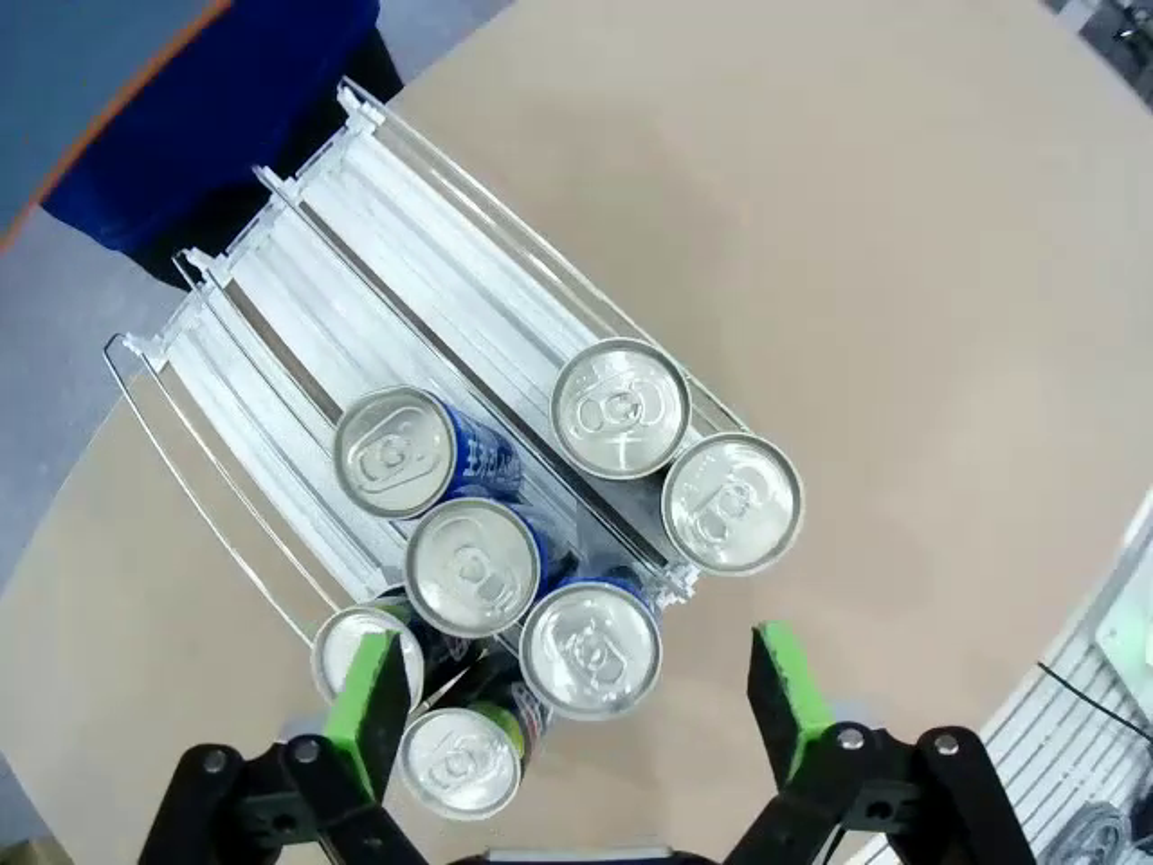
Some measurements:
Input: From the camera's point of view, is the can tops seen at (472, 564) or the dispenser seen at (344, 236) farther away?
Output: dispenser
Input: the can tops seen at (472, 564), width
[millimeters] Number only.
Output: 52
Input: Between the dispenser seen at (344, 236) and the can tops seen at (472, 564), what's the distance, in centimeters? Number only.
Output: 26.8
